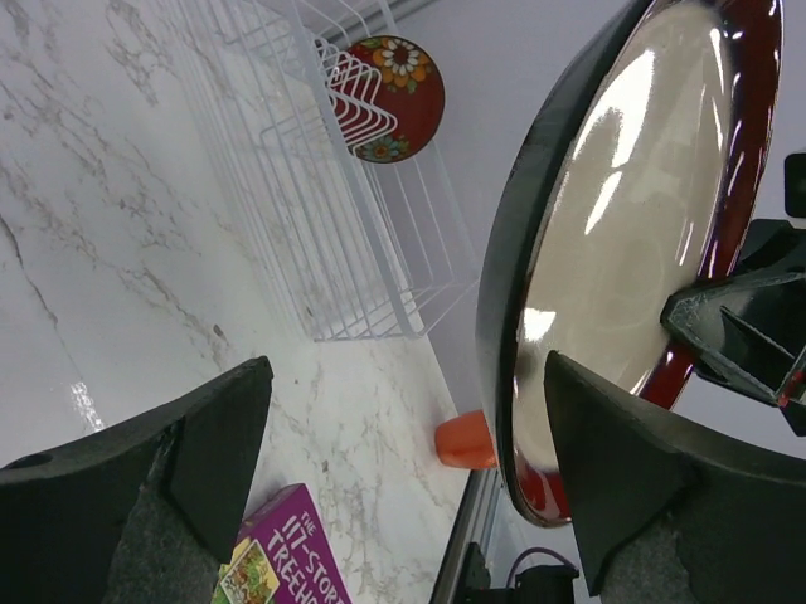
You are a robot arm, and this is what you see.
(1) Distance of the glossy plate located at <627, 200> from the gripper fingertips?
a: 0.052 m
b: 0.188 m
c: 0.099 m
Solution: c
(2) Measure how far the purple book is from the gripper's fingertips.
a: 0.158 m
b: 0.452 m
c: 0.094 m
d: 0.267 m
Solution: d
